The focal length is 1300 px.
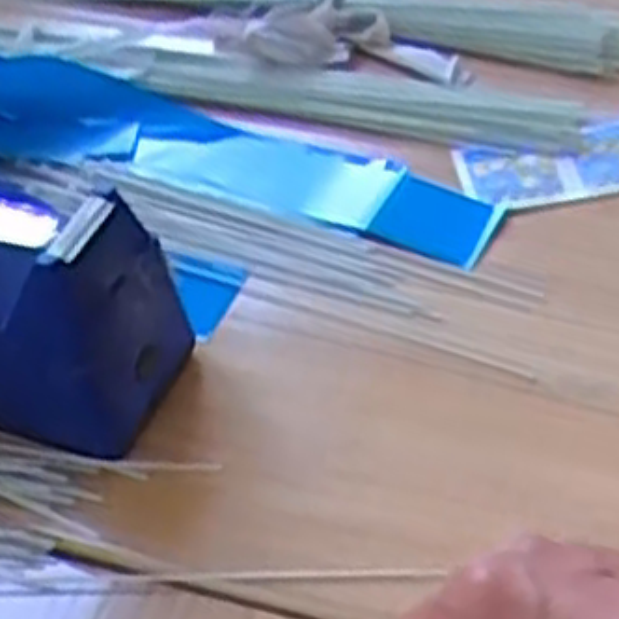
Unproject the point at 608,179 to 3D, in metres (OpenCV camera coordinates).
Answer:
(0.138, -0.060, 0.591)

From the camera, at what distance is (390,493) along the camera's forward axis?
0.488 metres

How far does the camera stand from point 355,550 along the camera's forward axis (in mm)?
475

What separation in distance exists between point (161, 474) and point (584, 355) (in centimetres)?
17.7

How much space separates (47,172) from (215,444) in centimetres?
18.7

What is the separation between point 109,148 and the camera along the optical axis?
0.643 metres

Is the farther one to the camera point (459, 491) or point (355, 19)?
point (355, 19)

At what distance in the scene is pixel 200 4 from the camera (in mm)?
707

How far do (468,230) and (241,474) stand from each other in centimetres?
16.2

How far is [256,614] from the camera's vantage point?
1.522 ft

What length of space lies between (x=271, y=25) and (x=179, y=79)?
0.179ft

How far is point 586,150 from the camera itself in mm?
603

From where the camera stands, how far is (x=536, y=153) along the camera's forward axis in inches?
23.90

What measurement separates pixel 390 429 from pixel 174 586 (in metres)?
0.103

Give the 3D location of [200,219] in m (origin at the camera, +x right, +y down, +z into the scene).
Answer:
(-0.049, -0.041, 0.600)

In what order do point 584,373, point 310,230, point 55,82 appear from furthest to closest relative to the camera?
point 55,82
point 310,230
point 584,373

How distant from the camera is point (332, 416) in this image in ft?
1.698

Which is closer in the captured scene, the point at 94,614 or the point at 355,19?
the point at 94,614

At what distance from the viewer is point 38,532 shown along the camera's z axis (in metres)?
0.495

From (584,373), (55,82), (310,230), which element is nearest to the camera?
(584,373)

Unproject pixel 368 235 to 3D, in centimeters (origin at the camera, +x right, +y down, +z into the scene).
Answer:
(2.7, -3.3, 58.7)

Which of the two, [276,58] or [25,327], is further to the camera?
[276,58]

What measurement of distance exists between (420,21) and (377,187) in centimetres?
12.2
